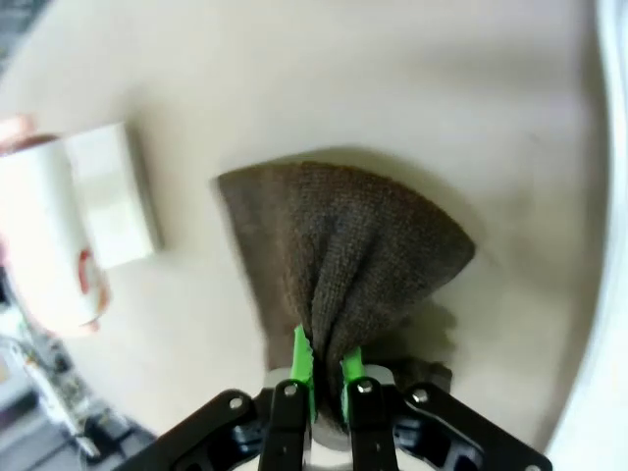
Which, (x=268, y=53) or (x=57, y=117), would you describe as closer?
(x=268, y=53)

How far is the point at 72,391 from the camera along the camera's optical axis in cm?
167.4

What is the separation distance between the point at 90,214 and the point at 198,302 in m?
0.11

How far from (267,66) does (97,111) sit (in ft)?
0.58

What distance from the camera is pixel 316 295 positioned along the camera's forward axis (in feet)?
0.48

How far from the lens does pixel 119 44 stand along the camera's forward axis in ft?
0.69

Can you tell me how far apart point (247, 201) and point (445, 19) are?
0.459 ft

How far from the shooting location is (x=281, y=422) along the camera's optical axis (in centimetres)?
9.1

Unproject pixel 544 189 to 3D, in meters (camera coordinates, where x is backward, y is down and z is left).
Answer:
(-0.130, -0.022, -0.098)

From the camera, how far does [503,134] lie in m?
0.13

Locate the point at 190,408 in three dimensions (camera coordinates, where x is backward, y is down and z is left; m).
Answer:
(-0.358, 0.188, 0.138)

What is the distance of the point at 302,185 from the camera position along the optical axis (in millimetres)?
154

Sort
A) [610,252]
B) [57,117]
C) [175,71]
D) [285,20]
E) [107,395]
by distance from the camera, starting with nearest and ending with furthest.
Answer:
[610,252] → [285,20] → [175,71] → [57,117] → [107,395]

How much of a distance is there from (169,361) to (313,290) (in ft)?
0.86

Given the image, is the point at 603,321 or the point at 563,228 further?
the point at 563,228

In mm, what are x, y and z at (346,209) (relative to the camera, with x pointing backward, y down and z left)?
(-146, -13, -13)

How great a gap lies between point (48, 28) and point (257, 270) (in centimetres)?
34.4

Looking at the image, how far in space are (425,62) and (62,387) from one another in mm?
2309

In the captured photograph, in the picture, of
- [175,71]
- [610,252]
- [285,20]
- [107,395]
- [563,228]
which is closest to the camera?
[610,252]

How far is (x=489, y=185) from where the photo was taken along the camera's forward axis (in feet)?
0.47

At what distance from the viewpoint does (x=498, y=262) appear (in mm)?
150

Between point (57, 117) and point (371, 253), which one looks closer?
point (371, 253)

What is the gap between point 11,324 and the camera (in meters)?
1.32
